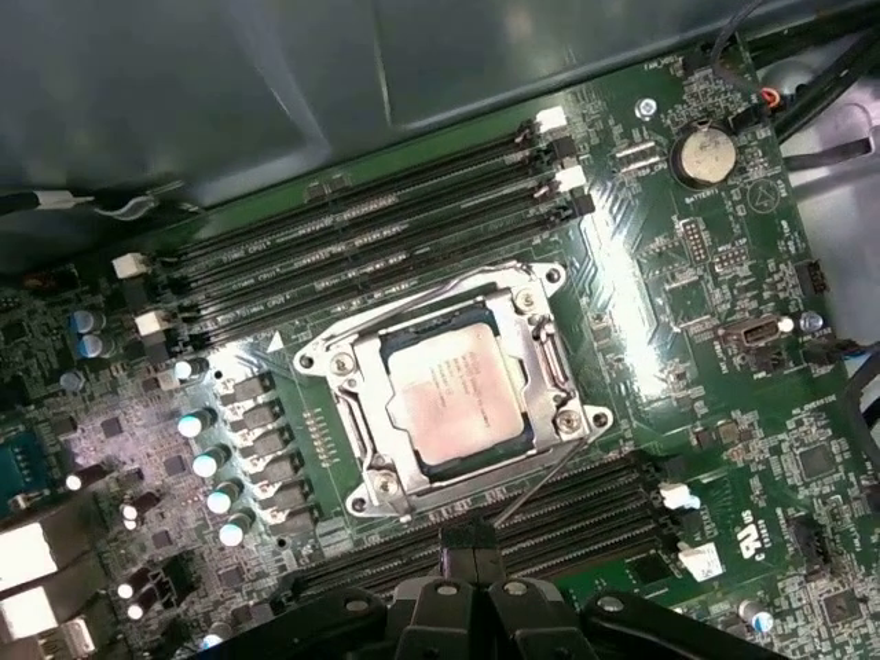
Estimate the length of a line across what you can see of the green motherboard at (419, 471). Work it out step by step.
True size ≈ 28.2 cm
Edges: (109, 574), (832, 335)
Size in pixels = √((832 − 109)² + (574 − 335)²) = 761 px
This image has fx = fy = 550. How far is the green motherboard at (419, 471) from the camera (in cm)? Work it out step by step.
Depth = focal length × true size ÷ size in pixels = 550 × 28.2 ÷ 761 = 20.4 cm
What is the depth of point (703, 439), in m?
0.203
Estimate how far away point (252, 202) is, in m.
0.192
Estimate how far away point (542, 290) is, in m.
0.195
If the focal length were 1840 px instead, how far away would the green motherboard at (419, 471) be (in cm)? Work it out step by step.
Depth = focal length × true size ÷ size in pixels = 1840 × 28.2 ÷ 761 = 68.2 cm
